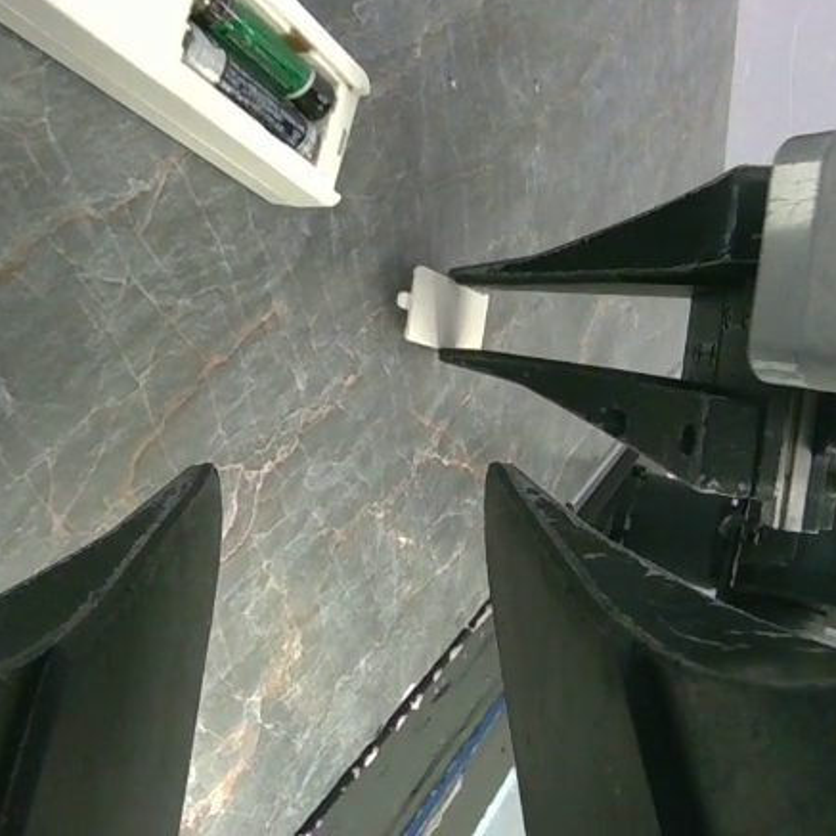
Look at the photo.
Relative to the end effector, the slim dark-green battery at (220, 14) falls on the left.
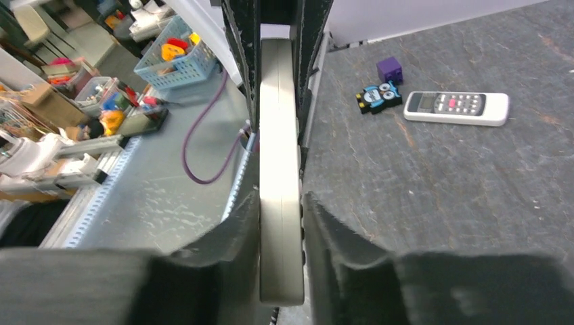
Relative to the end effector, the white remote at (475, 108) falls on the right.
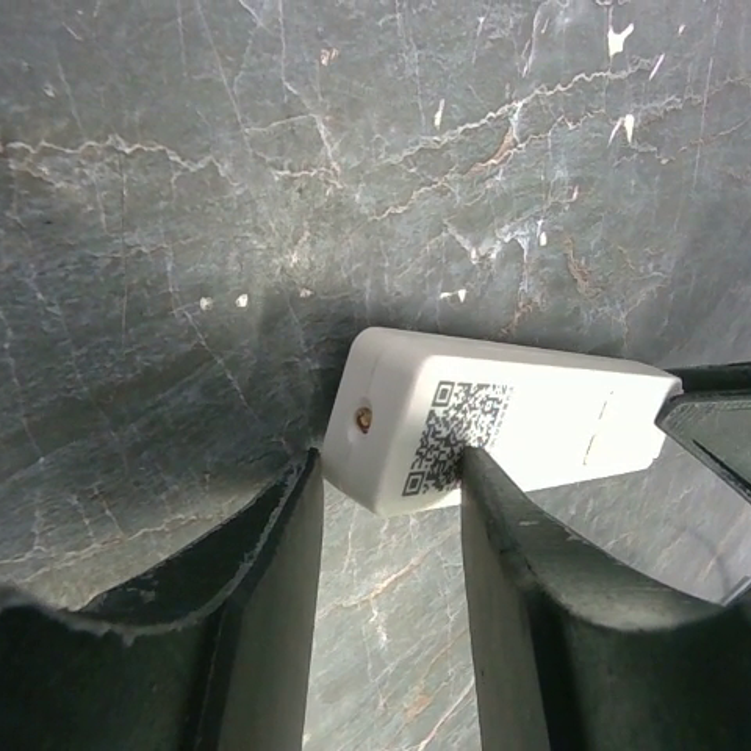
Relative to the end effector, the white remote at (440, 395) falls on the right.
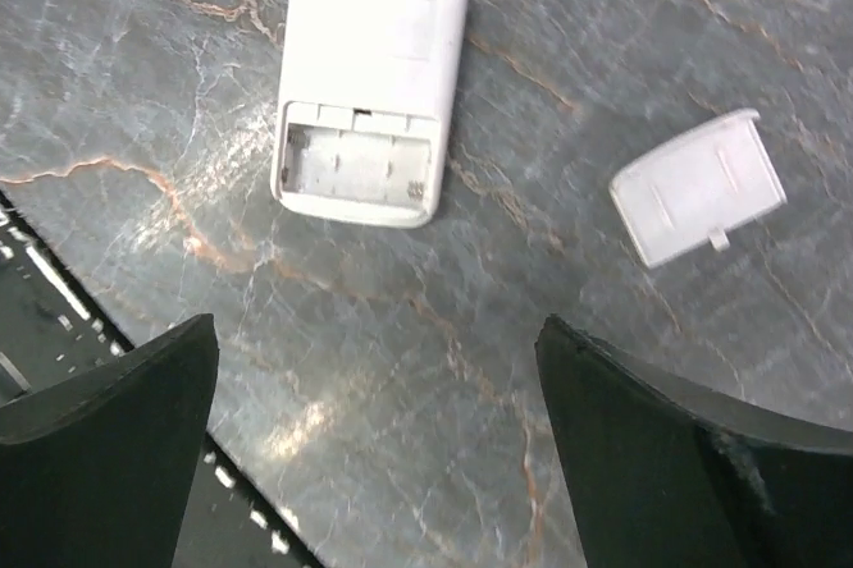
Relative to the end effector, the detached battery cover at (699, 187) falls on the right.
